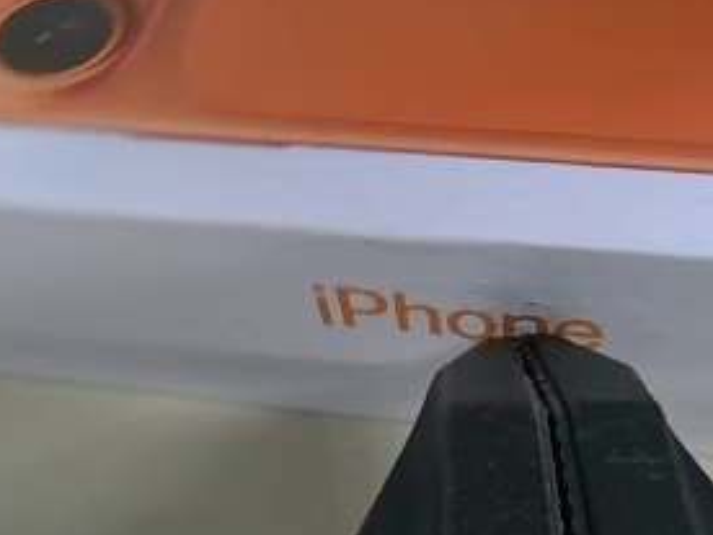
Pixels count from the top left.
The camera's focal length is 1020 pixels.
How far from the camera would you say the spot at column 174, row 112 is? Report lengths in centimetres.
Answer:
Around 9.9 centimetres
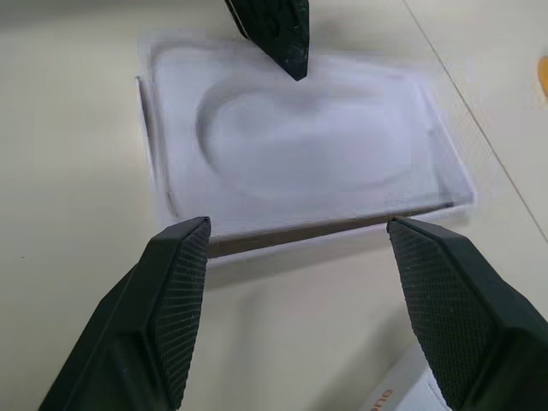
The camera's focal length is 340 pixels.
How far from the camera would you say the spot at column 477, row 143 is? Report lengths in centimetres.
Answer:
Around 27.0 centimetres
